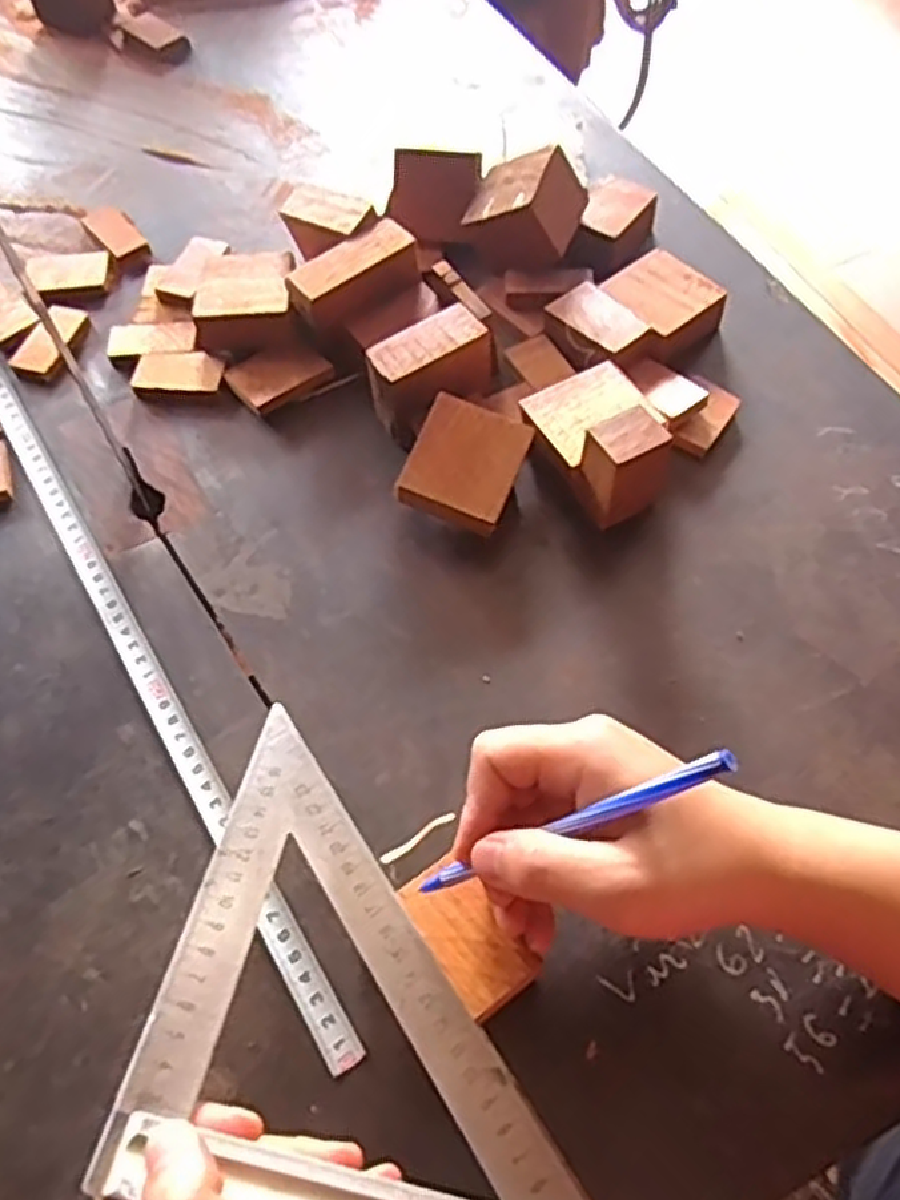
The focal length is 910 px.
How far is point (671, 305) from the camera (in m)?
0.537
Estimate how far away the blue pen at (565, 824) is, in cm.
32.7
